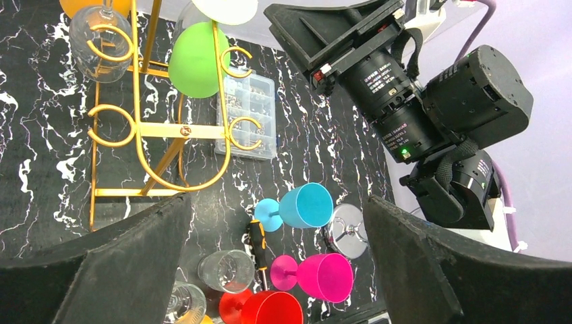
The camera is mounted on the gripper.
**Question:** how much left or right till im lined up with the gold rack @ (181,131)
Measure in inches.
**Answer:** 3.3 inches left

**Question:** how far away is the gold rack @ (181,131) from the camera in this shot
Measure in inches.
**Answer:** 10.0 inches

